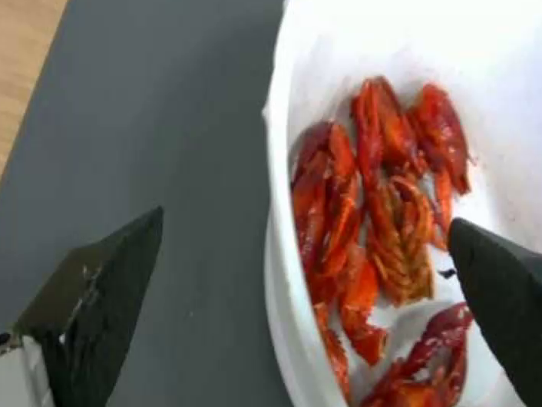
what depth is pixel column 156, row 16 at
around 256 mm
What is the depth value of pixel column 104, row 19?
around 244 mm
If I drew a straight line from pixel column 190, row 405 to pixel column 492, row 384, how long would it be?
around 167 mm
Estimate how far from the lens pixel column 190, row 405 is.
around 182 mm
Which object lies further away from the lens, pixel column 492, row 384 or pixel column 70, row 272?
pixel column 492, row 384
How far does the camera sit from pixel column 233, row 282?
around 208 mm
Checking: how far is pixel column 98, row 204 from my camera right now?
around 203 mm
